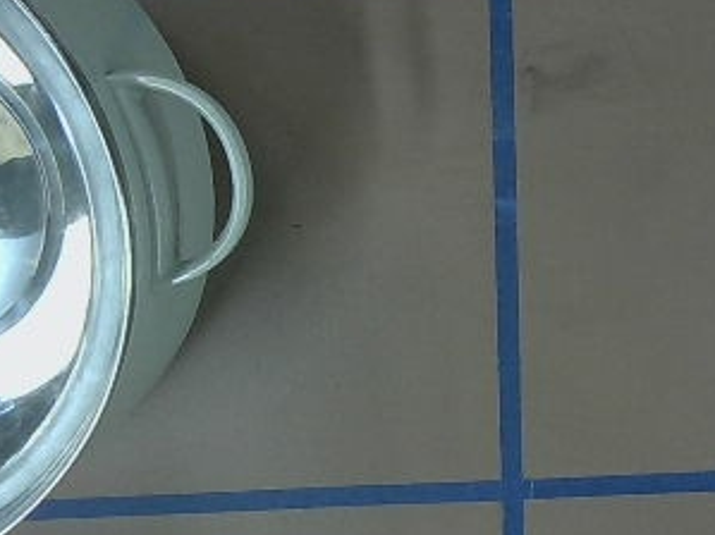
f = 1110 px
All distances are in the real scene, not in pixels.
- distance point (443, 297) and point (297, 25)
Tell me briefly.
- My estimate is 13.4cm.
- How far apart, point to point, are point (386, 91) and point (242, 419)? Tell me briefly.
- About 16.3cm, straight-line.
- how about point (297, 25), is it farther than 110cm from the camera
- No.
